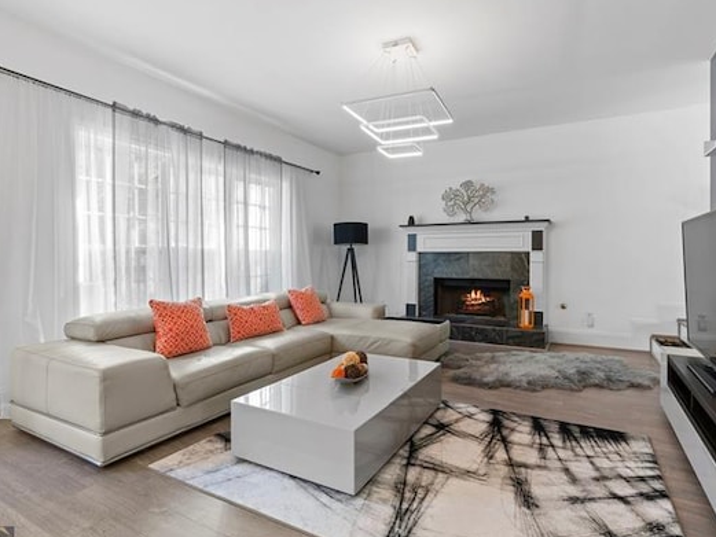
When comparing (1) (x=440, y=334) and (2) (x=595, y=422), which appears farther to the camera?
(1) (x=440, y=334)

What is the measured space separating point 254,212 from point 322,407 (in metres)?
3.20

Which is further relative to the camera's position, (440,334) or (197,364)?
(440,334)

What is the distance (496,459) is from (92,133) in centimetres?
364

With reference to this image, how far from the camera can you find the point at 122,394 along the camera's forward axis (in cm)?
214

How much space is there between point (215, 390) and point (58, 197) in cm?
184

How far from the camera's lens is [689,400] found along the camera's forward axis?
2.10m

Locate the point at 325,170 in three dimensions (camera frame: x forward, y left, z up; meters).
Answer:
(6.14, 0.50, 1.49)

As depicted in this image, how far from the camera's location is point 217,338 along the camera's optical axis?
11.1 feet

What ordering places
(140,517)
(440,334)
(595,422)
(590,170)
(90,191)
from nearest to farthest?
(140,517)
(595,422)
(90,191)
(440,334)
(590,170)

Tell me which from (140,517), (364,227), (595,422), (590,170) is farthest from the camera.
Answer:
(364,227)

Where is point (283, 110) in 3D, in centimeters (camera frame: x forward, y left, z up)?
(448, 82, 176)

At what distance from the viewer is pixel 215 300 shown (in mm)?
3908

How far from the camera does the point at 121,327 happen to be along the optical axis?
277 centimetres

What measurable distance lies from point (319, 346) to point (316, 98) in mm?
2498

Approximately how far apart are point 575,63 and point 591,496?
3.24m

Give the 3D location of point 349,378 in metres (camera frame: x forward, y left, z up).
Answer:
(2.37, 0.05, -0.64)

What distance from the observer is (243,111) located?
177 inches

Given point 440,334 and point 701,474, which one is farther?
point 440,334

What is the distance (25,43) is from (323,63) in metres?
2.11

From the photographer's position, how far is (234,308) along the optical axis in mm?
3506

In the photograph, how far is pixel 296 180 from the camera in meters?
5.36

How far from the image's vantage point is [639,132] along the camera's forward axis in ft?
14.7
